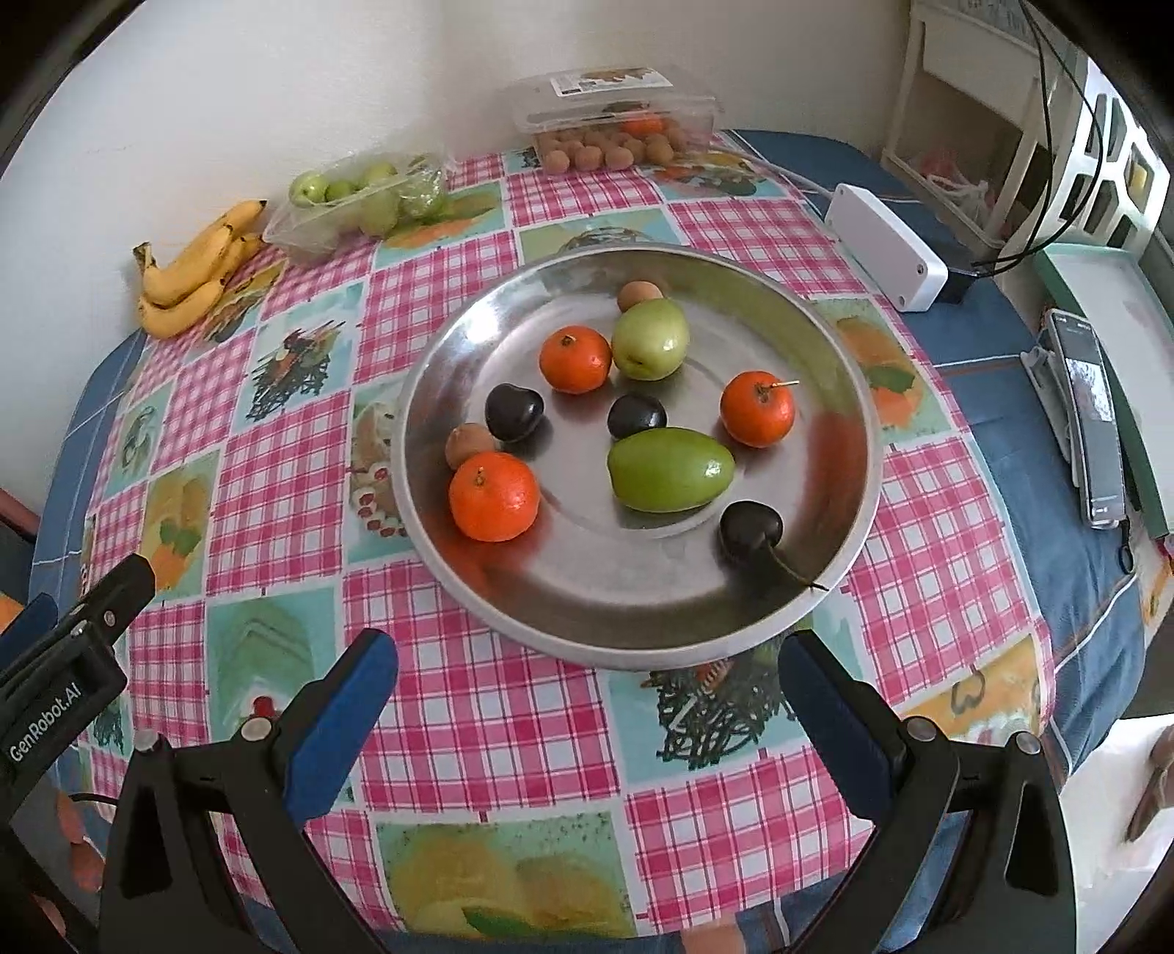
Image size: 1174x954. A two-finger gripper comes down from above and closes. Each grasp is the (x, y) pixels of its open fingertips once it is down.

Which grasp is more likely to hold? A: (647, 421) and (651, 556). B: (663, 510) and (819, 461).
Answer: A

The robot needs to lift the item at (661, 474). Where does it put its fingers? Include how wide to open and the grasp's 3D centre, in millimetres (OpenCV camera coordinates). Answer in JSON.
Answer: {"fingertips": [[588, 485], [751, 489]], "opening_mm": 76, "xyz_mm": [40, -8, 204]}

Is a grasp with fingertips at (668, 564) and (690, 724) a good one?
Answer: Yes

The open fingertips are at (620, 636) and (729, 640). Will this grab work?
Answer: No

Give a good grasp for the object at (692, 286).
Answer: [[671, 586], [678, 693]]

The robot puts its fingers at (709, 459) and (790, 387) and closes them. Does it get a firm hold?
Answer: No

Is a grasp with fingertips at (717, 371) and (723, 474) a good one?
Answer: No

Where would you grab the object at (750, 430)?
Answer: [[700, 398], [806, 445]]

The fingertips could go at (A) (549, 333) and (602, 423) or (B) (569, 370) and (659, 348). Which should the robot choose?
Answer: A

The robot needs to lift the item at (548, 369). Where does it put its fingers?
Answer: [[534, 381], [690, 340]]

